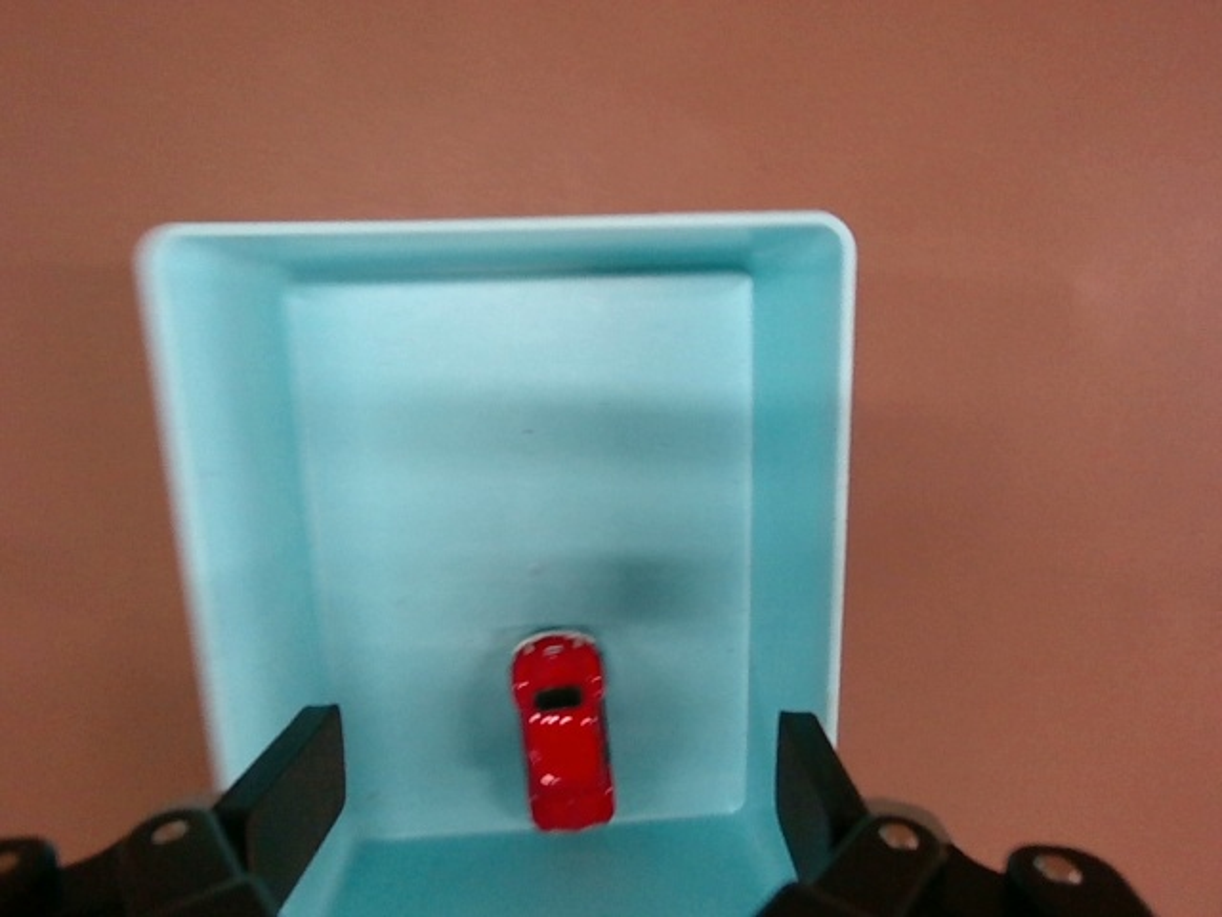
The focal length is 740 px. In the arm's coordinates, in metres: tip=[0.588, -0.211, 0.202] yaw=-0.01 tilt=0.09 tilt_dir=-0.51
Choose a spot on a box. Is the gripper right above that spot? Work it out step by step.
Box: pixel (464, 438)
Going straight down, the gripper lands at: (554, 514)
Offset right in the picture ≈ -0.042 m
Offset up in the picture ≈ 0.040 m
Picture right, in the arm's axes = (cos(yaw), sin(yaw)) = (cos(-0.01), sin(-0.01)) = (1.000, -0.010)
Picture up, in the arm's axes = (-sin(yaw), cos(yaw)) = (0.010, 1.000)
Move = offset right * picture right + offset up * picture up = -0.042 * (1.000, -0.010) + 0.040 * (0.010, 1.000) = (-0.042, 0.040) m
New position = tip + move = (0.588, -0.211) + (-0.042, 0.040) = (0.546, -0.171) m
Length of the move = sqrt((-0.042)^2 + 0.040^2) = 0.058 m
Lined up (within 0.02 m)? 0.058 >= 0.02, so no
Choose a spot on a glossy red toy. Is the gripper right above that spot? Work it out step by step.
Glossy red toy: pixel (558, 663)
Going straight down, the gripper lands at: (554, 514)
Offset right in the picture ≈ 0.000 m
Offset up in the picture ≈ -0.068 m
Picture right, in the arm's axes = (cos(yaw), sin(yaw)) = (cos(-0.01), sin(-0.01)) = (1.000, -0.010)
Picture up, in the arm's axes = (-sin(yaw), cos(yaw)) = (0.010, 1.000)
Move = offset right * picture right + offset up * picture up = 0.000 * (1.000, -0.010) + (-0.068) * (0.010, 1.000) = (-0.001, -0.068) m
New position = tip + move = (0.588, -0.211) + (-0.001, -0.068) = (0.587, -0.279) m
Length of the move = sqrt((-0.001)^2 + (-0.068)^2) = 0.068 m
Lined up (within 0.02 m)? 0.068 >= 0.02, so no
